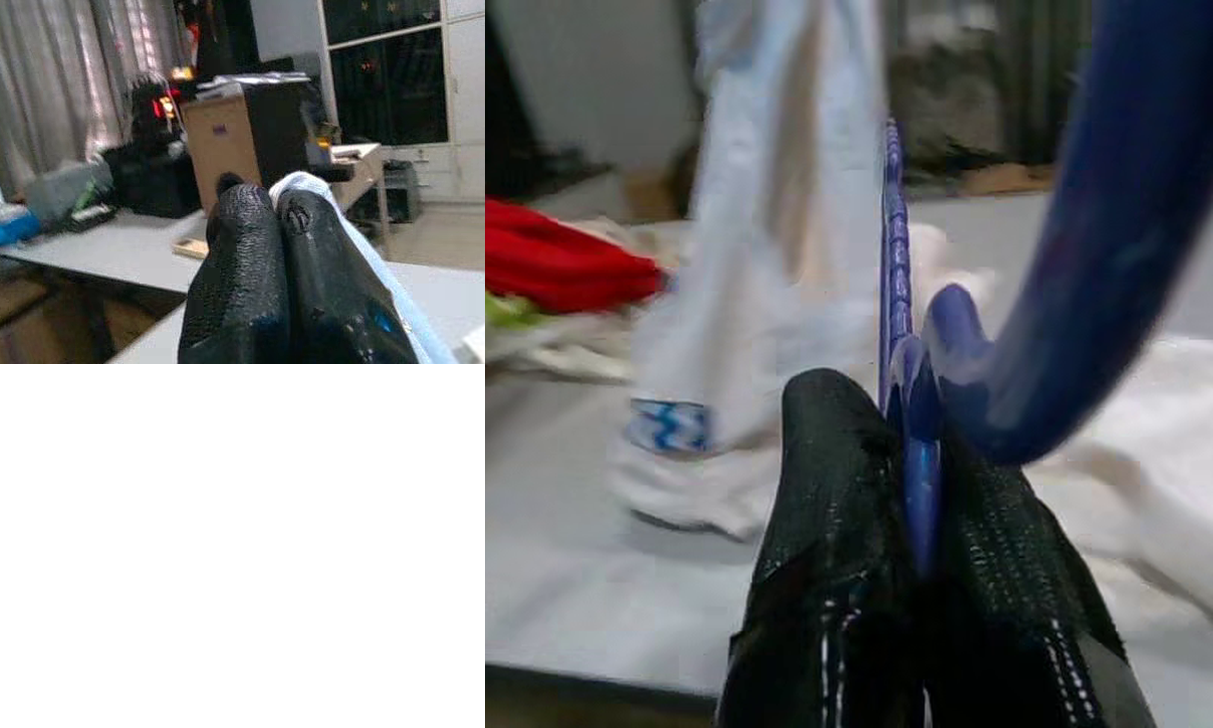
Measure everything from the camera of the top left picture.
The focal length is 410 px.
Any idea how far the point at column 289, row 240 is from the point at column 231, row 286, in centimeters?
~1.7 cm.
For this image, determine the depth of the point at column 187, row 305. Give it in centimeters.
~6.8 cm.
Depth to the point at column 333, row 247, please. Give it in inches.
~2.8 in.
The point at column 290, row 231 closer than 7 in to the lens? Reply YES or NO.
YES.
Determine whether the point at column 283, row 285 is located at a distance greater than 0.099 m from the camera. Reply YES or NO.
NO.
